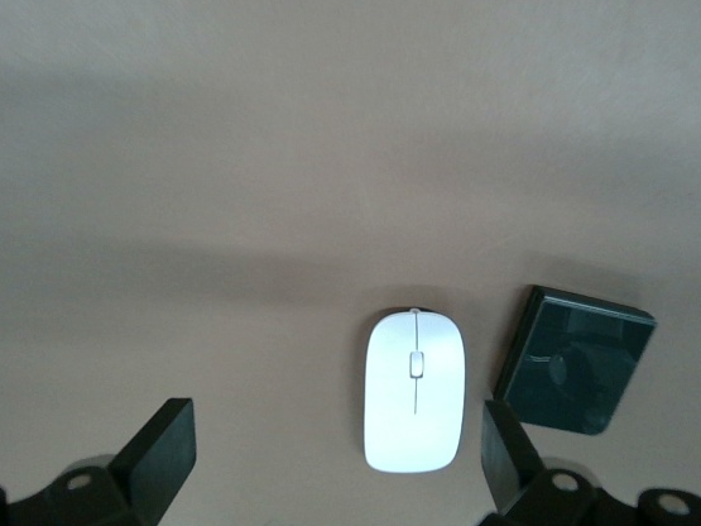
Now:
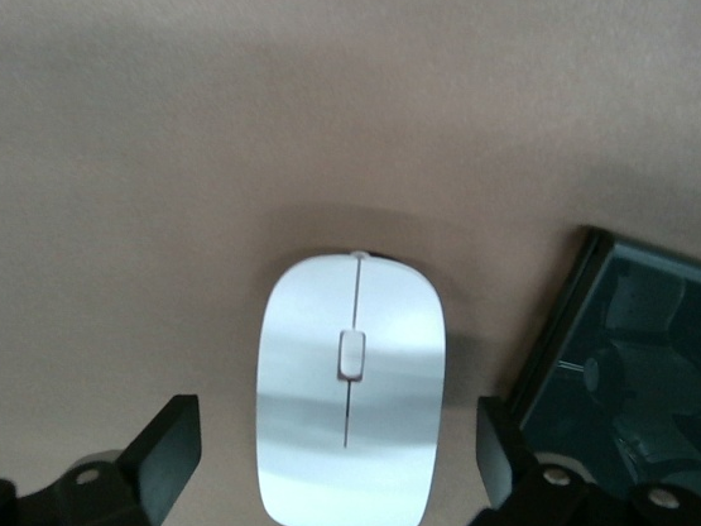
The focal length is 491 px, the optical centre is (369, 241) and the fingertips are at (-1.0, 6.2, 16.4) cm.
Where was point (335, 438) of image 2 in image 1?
[409, 410]
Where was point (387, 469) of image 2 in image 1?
[437, 425]
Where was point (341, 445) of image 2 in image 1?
[412, 413]
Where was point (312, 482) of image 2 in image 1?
[397, 435]
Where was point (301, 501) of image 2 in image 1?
[389, 449]
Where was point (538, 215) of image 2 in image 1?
[505, 281]
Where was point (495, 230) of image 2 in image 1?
[484, 291]
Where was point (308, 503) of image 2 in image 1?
[396, 448]
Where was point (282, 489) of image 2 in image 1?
[379, 442]
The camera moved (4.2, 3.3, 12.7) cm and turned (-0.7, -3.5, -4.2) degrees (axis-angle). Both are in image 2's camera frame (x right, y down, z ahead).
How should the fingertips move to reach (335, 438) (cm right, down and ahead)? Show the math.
In image 1: (409, 410)
Lens distortion: small
Without the rotation = (409, 410) rotated by (0.7, 3.5, 4.2) degrees = (427, 408)
Shift in x = 427 - 335 = 92 px
Pixels from centre = 427 - 369 = 58 px
Depth = (focal length × move right - pixels from centre × move ahead) / shift = (491 × 4.2 - 58 × 12.7) / 92 = (2062.2 - 736.6) / 92 = 1325.6 / 92 = 14.4 cm
Right of the camera = (x - centre x) × depth / focal length = (335 - 369) × 14.4 / 491 = -1.0 cm
Down from the camera = (y - centre y) × depth / focal length = (438 - 241) × 14.4 / 491 = 5.8 cm
From the fingertips = (right, down, depth) - fingertips = (-1.0, 5.8, 14.4) - (-1.0, 6.2, 16.4) = (0.0, -0.4, -2.0) cm
Would the fingertips close on that exact spot? yes
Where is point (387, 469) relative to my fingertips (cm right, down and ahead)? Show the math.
In image 1: (437, 425)
Lens distortion: small
Without the rotation = (437, 425) rotated by (0.7, 3.5, 4.2) degrees = (454, 426)
Shift in x = 454 - 387 = 67 px
Pixels from centre = 454 - 369 = 85 px
Depth = (focal length × move right - pixels from centre × move ahead) / shift = (491 × 4.2 - 85 × 12.7) / 67 = (2062.2 - 1079.5) / 67 = 982.7 / 67 = 14.7 cm
Right of the camera = (x - centre x) × depth / focal length = (387 - 369) × 14.7 / 491 = 0.5 cm
Down from the camera = (y - centre y) × depth / focal length = (469 - 241) × 14.7 / 491 = 6.8 cm
From the fingertips = (right, down, depth) - fingertips = (0.5, 6.8, 14.7) - (-1.0, 6.2, 16.4) = (1.5, 0.6, -1.7) cm
Would the fingertips close on that exact spot? yes
